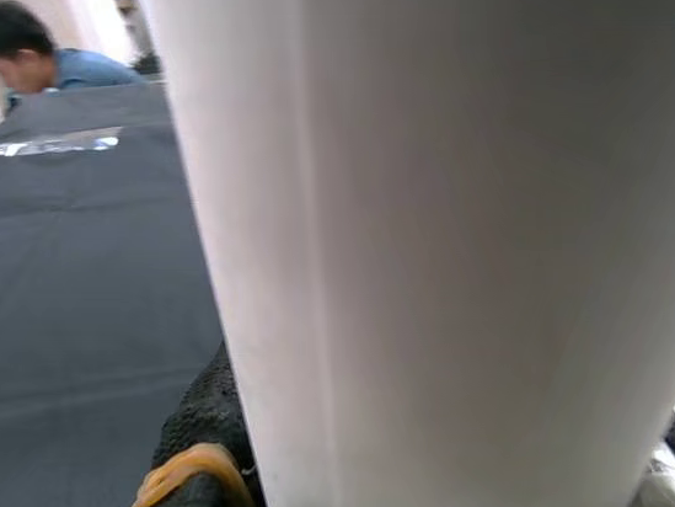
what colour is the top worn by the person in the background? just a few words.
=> denim-like blue
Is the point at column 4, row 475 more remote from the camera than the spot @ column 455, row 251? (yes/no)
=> yes
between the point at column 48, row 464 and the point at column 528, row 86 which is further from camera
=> the point at column 48, row 464
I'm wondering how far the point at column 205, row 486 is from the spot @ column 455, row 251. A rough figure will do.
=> 4 cm
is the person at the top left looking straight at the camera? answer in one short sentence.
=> no, they're facing down and to the side.
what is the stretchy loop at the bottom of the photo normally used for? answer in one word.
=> fastening
